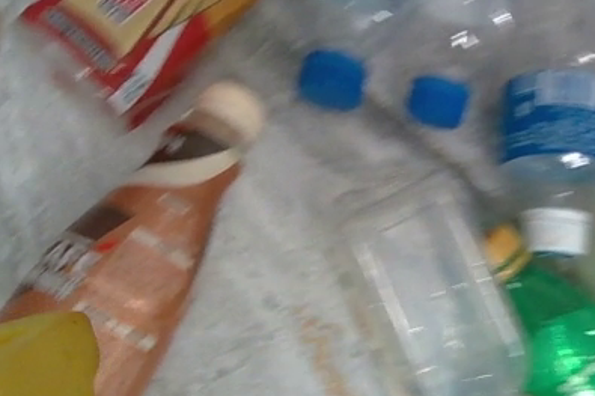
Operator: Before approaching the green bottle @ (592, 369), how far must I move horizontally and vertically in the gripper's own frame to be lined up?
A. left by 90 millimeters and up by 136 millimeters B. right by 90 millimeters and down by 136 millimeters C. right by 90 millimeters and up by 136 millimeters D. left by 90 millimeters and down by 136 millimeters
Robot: B
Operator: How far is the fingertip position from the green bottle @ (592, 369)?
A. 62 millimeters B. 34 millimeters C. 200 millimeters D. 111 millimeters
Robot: C
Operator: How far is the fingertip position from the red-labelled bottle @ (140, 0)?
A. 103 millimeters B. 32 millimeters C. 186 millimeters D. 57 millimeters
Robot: C
